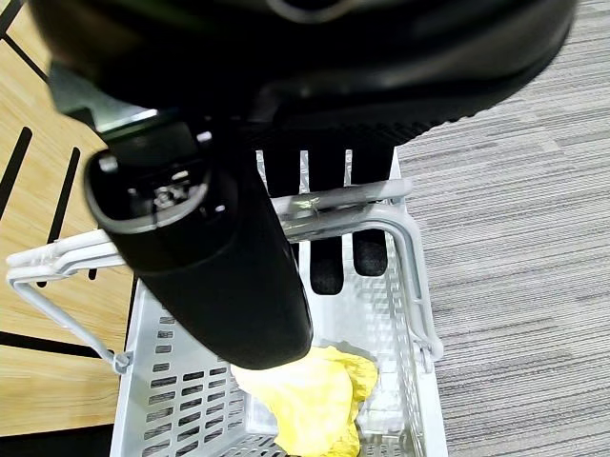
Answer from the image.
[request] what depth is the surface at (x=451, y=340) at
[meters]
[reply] 0.562 meters
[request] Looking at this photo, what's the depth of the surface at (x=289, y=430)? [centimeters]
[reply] 32.8 centimeters
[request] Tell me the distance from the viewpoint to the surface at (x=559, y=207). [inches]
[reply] 26.0 inches
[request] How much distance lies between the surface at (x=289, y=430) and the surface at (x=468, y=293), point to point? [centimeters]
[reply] 46.1 centimeters
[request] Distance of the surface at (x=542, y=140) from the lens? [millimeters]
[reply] 755 millimeters
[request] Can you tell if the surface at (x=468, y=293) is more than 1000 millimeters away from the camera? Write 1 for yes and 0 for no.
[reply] 0
